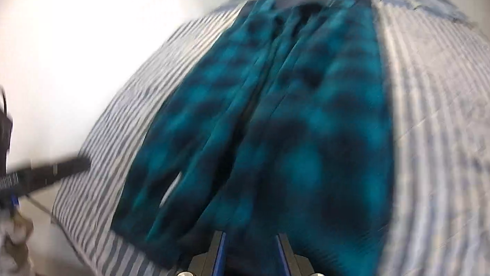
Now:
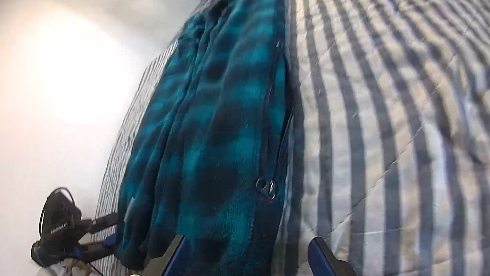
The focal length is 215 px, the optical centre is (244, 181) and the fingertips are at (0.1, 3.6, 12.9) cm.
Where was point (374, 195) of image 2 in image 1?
[435, 257]
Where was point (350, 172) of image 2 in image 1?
[425, 236]
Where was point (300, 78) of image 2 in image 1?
[396, 134]
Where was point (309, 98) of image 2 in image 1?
[404, 159]
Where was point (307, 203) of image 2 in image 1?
[386, 253]
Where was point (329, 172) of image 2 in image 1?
[410, 231]
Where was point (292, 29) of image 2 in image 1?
[387, 79]
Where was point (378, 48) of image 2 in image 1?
[457, 143]
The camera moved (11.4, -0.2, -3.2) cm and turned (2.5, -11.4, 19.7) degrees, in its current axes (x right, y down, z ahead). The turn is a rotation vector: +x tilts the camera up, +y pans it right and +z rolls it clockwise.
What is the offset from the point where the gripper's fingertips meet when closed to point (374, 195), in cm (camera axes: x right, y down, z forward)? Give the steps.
Match in image 1: (435, 257)
Lens distortion: too large to triangulate
Estimated depth ≈ 11.1 cm
Right of the camera ≈ 7.8 cm
Down from the camera ≈ 0.8 cm
Offset = (right, down, depth) - fingertips = (7.8, 0.8, 11.1) - (0.1, 3.6, 12.9) = (7.7, -2.8, -1.8) cm
Would the fingertips close on that exact spot? no
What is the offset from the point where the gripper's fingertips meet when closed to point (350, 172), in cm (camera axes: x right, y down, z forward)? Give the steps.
Match in image 1: (425, 236)
Lens distortion: too large to triangulate
Estimated depth ≈ 12.5 cm
Right of the camera ≈ 6.7 cm
Down from the camera ≈ -0.5 cm
Offset = (right, down, depth) - fingertips = (6.7, -0.5, 12.5) - (0.1, 3.6, 12.9) = (6.6, -4.1, -0.4) cm
Would the fingertips close on that exact spot? no
